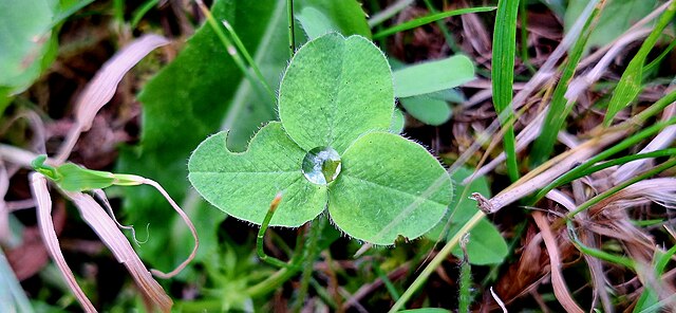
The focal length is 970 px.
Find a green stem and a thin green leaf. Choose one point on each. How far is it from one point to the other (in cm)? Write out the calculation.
Green stem: pixel (262, 235), depth ≈ 10.1 cm
Thin green leaf: pixel (429, 20), depth ≈ 11.3 cm
Gap across the image ≈ 3.0 cm
Depth gap = 11.3 - 10.1 = 1.2 cm
Distance = √(gap across the image² + depth gap²) = √(3.0² + 1.2²) = 3.2 cm
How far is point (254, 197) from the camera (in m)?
0.102
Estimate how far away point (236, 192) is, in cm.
10.1
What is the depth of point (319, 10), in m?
0.116
